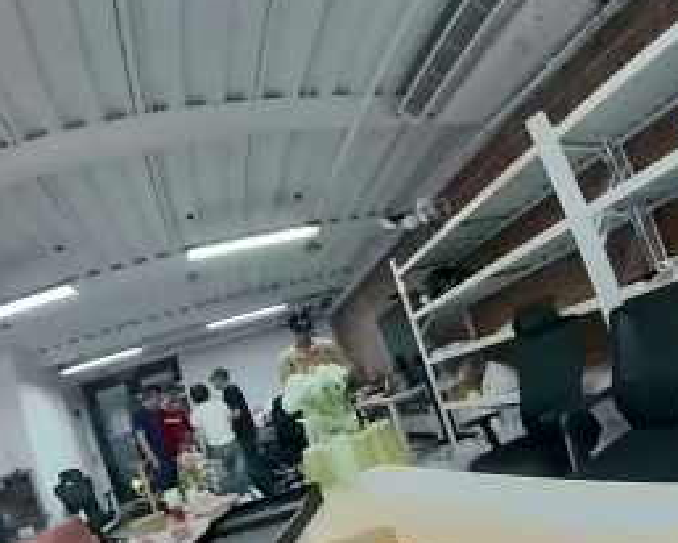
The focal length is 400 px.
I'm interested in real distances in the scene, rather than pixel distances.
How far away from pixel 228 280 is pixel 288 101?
10.016 feet

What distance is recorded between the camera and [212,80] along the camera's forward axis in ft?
7.499

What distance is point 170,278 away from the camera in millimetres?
4552

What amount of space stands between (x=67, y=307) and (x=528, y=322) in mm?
4707

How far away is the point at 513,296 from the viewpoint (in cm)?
299.2

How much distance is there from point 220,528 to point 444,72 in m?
2.509

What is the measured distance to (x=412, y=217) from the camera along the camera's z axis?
323.2 cm

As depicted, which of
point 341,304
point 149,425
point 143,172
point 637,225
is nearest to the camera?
point 637,225

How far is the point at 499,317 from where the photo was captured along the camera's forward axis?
10.374 feet

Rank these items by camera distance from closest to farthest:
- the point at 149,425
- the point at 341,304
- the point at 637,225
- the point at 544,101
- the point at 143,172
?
the point at 637,225
the point at 544,101
the point at 143,172
the point at 149,425
the point at 341,304

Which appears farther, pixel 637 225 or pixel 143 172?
pixel 143 172

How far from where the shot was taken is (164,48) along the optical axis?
1.976 meters

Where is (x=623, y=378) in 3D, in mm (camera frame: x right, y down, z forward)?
(1122, 387, 1285)

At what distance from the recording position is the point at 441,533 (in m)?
0.405

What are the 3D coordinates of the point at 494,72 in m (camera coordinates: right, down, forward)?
(0.913, -1.271, 2.310)

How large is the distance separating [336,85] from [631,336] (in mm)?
2285

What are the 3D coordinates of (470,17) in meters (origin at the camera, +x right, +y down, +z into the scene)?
(0.651, -1.399, 1.972)

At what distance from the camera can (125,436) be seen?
199.63 inches

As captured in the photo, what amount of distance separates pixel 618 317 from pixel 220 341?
499.3 cm

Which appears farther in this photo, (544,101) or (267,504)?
(544,101)

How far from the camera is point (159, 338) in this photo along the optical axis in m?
5.299

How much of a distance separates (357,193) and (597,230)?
2710 millimetres
